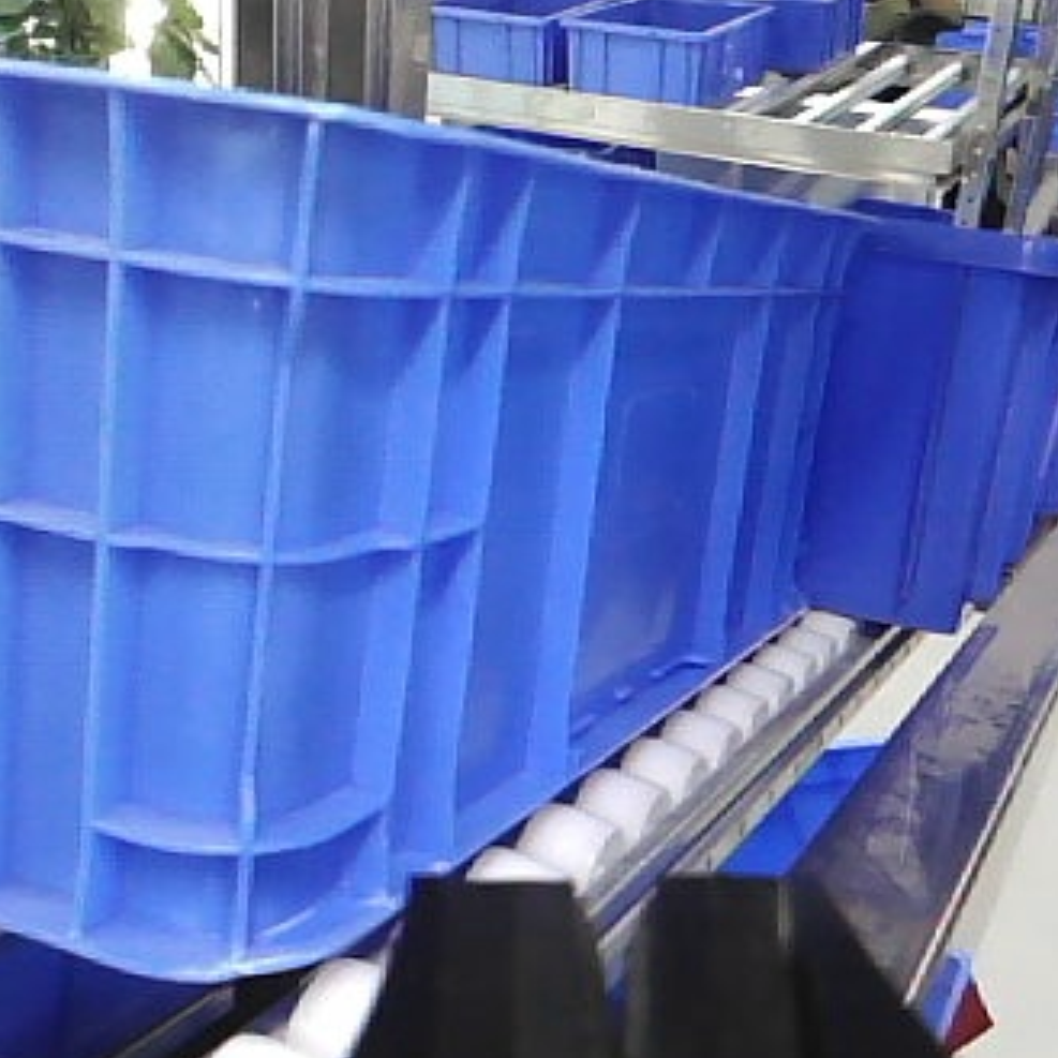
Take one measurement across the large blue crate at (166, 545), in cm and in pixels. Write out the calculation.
Physical span ≈ 16.2 cm
Endpoints: (110, 959), (227, 95)
Span in pixels = sqrt((227 - 110)^2 + (959 - 95)^2) = 872 px
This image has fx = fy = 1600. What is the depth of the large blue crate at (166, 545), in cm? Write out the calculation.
Depth = focal length * physical span / span in pixels = 1600 * 16.2 / 872 = 29.7 cm
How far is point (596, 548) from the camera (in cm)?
44.2
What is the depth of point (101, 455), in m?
0.29
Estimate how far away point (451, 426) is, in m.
0.34
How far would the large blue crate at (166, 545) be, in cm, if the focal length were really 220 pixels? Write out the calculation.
Depth = focal length * physical span / span in pixels = 220 * 16.2 / 872 = 4.1 cm
